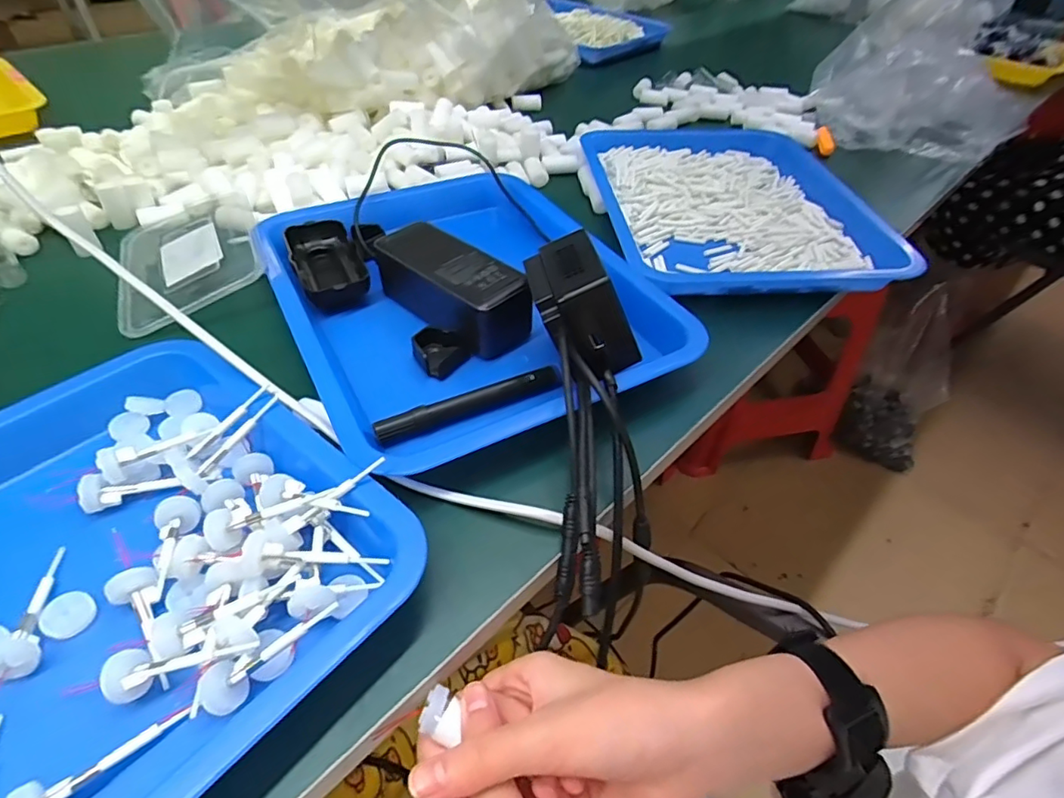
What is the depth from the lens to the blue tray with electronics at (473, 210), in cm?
44.0
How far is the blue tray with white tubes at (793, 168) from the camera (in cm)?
57.1
